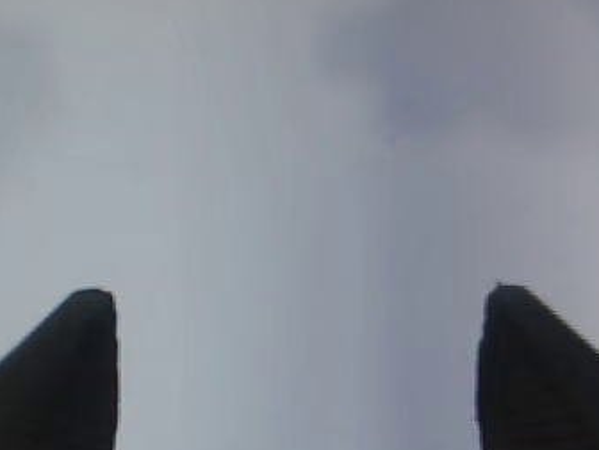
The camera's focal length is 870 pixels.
Between the surface at <11, 427> and the surface at <328, 400>, the object deeper in the scene is the surface at <328, 400>.
Seen from the camera, the surface at <409, 443> lies at a depth of thirty-two centimetres.
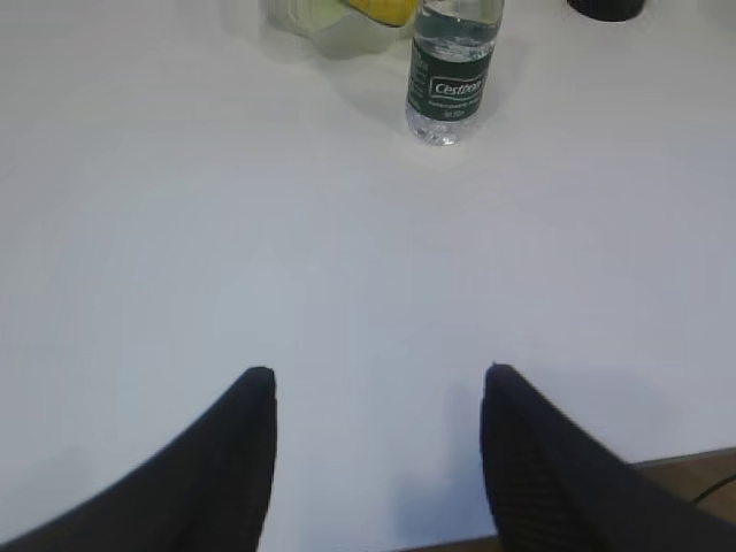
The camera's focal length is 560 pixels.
Between the bottle located at <452, 76> and the surface at <506, 465>, the object deeper in the scene is the bottle located at <452, 76>.
Seen from the camera, the surface at <674, 506> lies at a depth of seven centimetres.
